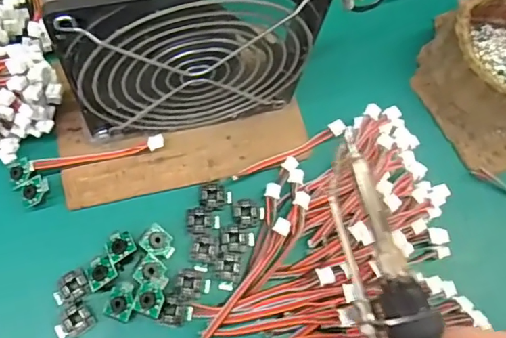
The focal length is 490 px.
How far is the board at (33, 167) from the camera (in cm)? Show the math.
Opposite edges: (9, 176), (162, 135)
True span ≈ 9.0 cm
Span in the image = sqrt((162 - 9)^2 + (176 - 135)^2) = 158 px
Distance from the camera = focal length * true span / span in the image = 490 * 9.0 / 158 = 27.9 cm
